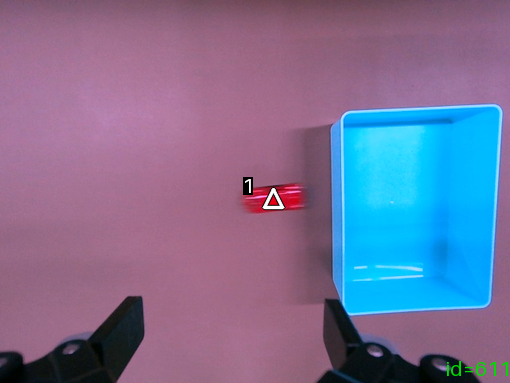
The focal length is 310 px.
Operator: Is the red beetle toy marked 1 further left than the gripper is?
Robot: no
